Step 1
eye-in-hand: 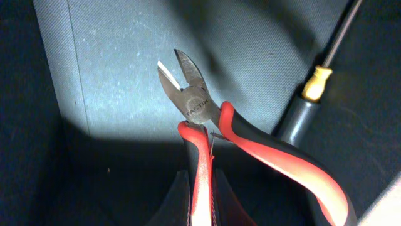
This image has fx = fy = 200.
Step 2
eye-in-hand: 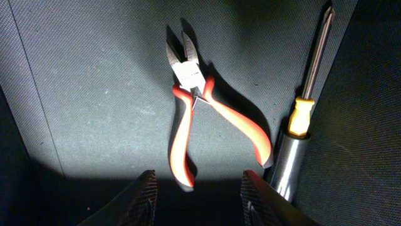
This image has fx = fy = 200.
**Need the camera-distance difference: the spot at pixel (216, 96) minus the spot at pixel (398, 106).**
4.4 cm

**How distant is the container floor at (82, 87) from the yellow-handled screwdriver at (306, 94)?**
13.8 cm

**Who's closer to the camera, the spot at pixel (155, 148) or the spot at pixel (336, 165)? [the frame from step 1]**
the spot at pixel (336, 165)

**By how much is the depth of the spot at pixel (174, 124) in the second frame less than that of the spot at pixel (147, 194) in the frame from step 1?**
3.2 cm

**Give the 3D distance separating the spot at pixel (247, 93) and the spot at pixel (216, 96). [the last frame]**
2.0 cm

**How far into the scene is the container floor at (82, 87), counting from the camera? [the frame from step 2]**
11.9 cm

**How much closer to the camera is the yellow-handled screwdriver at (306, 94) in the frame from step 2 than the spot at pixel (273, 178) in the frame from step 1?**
6.9 cm

